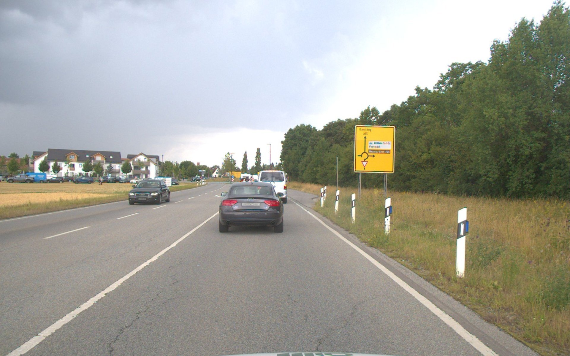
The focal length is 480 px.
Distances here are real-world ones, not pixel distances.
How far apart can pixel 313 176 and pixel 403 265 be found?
6813 cm

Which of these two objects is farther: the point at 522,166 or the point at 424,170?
the point at 424,170

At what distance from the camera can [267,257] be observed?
9.15m

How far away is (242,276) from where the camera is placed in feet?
24.3

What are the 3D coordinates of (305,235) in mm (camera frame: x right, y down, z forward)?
(414, 1552, 12960)

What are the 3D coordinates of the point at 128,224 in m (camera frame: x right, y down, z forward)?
(-5.37, 1.57, 16.02)

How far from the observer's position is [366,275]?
7.57 m

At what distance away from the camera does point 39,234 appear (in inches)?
520

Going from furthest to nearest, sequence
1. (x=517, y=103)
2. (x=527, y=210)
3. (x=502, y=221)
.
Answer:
1. (x=517, y=103)
2. (x=527, y=210)
3. (x=502, y=221)

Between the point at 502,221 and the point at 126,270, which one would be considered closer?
the point at 126,270

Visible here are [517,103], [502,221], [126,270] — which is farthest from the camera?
[517,103]

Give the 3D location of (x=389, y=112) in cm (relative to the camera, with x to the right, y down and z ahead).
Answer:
(1608, -963, 7747)

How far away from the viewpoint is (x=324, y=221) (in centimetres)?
1744

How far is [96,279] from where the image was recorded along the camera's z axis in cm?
727

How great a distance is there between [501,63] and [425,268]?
20.2 m

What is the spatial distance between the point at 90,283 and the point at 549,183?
81.0 feet

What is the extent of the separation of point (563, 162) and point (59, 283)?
2330 centimetres

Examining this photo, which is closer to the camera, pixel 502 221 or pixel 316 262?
pixel 316 262

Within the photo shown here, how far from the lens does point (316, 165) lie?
7657cm

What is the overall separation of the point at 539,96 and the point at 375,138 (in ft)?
32.3

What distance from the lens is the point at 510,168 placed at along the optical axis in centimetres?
2779

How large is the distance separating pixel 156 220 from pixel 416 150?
26.8m

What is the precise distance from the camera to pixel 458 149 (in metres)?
33.9
